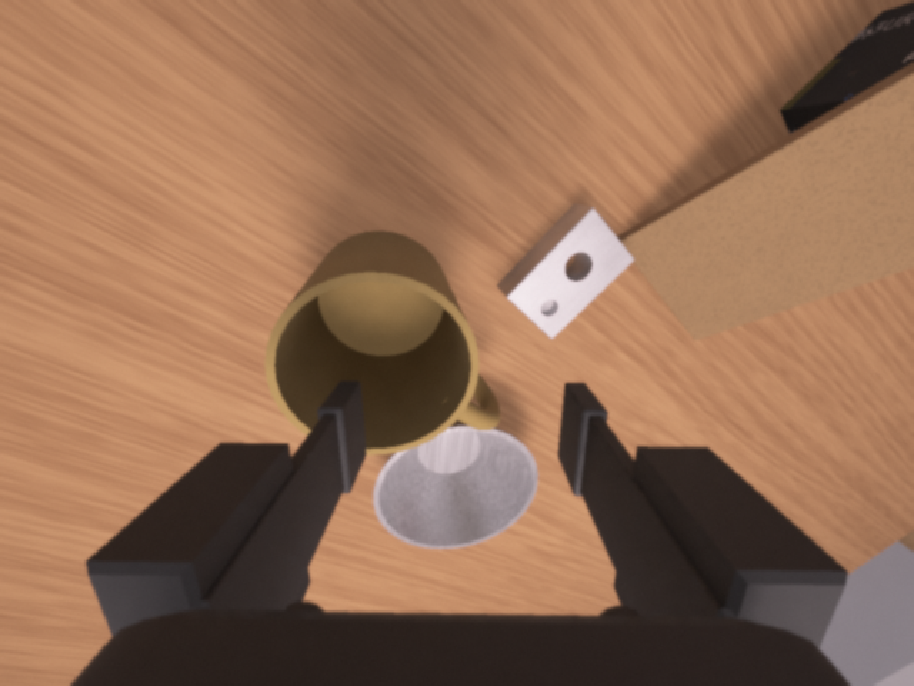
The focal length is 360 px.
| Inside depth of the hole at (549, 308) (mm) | 8 millimetres |
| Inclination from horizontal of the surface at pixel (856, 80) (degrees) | 90 deg |
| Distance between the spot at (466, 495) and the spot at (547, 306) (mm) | 147 millimetres |
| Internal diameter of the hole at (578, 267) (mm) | 16 millimetres |
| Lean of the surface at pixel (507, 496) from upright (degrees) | 31 deg |
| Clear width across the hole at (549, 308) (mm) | 10 millimetres |
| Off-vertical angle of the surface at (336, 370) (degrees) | 0 deg |
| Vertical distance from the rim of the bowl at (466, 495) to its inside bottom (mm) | 38 millimetres |
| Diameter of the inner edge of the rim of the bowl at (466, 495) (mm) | 96 millimetres |
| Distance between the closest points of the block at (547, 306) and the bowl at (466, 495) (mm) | 60 millimetres |
